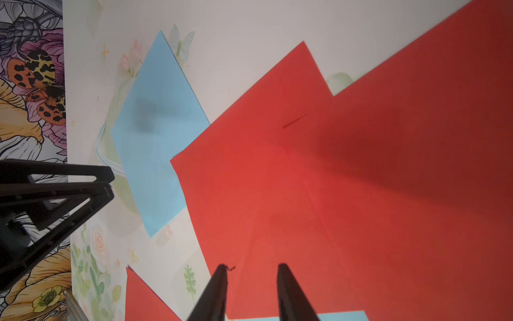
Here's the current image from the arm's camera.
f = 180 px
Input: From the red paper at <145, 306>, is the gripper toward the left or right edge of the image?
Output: right
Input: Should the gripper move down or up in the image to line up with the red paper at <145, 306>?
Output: down
